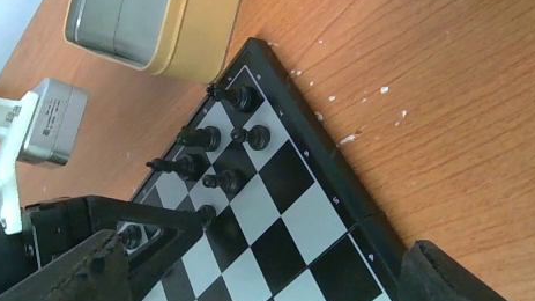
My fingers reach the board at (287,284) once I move 11 millimetres to the right, 130 millimetres down and 104 millimetres forward.
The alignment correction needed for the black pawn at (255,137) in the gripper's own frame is 7 millimetres to the left and 71 millimetres down.
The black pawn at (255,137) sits 272 millimetres from the camera.
